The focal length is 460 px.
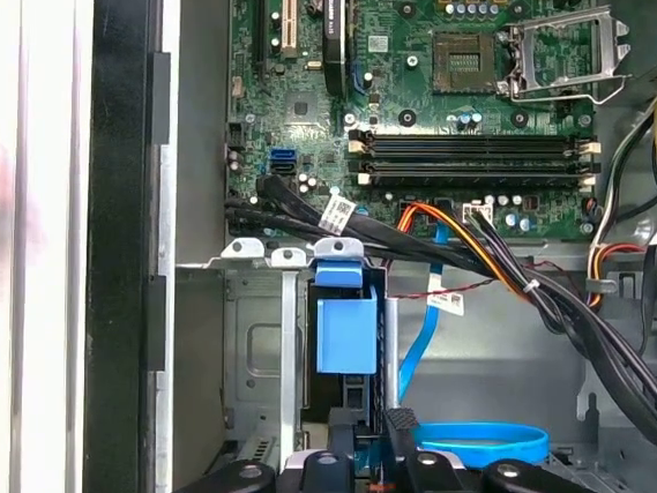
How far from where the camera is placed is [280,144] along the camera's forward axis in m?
0.309

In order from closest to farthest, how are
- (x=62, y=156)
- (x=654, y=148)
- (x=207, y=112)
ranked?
1. (x=207, y=112)
2. (x=654, y=148)
3. (x=62, y=156)

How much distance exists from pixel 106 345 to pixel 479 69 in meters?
0.279

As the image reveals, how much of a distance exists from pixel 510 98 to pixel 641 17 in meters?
0.082

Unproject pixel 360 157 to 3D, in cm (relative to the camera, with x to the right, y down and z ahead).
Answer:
(2.1, -5.8, 30.2)

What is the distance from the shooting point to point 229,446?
1.005 feet

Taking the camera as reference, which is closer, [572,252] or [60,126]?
[572,252]

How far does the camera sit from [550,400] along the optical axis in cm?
31.1

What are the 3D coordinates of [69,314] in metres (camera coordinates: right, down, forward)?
(-0.186, 0.049, 0.330)

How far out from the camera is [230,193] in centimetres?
30.1

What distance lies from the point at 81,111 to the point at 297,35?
168mm

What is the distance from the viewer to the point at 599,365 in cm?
20.6

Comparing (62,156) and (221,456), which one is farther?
(62,156)

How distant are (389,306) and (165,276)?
0.080 metres

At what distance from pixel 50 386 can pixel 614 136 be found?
434mm

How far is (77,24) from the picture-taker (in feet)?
1.111

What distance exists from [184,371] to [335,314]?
10.7cm

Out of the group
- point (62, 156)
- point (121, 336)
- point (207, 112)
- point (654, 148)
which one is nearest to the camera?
point (121, 336)

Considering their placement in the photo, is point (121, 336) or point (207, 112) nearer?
point (121, 336)

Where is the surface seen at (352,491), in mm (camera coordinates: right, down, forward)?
(5, 53, 98)

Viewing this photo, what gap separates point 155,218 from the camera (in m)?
0.155

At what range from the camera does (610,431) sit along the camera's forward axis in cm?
28.6

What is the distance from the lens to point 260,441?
0.980 ft
